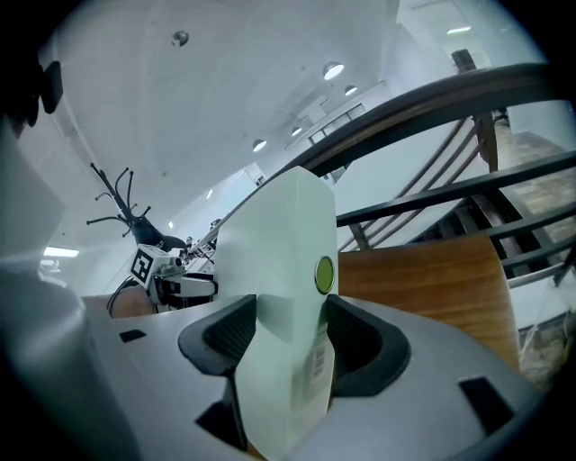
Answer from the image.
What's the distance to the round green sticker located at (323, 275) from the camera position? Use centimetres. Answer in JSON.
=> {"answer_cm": 10.3}
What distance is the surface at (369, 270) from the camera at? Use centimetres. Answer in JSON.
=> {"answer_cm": 28.1}
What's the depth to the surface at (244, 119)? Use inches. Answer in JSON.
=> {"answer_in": 144.7}
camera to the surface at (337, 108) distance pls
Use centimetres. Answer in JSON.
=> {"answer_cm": 469.3}
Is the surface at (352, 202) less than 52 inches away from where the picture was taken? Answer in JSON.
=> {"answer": false}
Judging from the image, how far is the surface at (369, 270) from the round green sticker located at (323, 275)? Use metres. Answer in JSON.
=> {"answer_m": 0.246}
